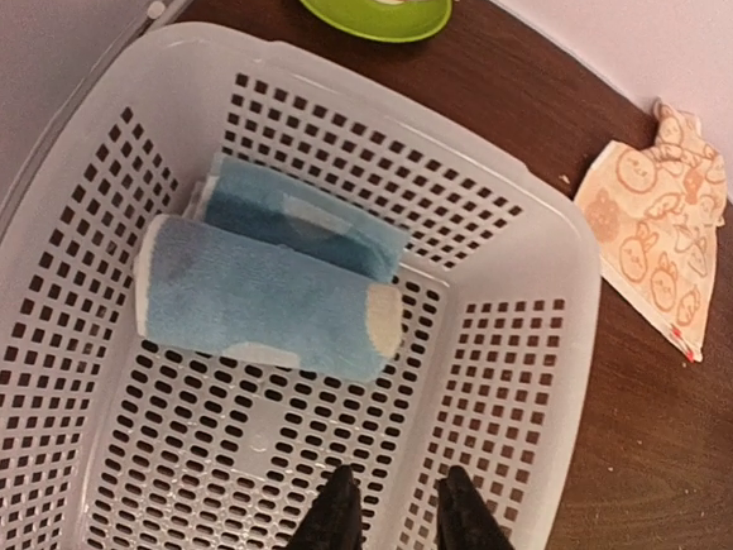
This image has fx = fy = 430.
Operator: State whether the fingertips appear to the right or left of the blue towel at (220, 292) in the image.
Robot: right
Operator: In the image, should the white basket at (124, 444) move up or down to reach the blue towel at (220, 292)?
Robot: up
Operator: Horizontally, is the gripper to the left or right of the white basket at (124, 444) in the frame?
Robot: right
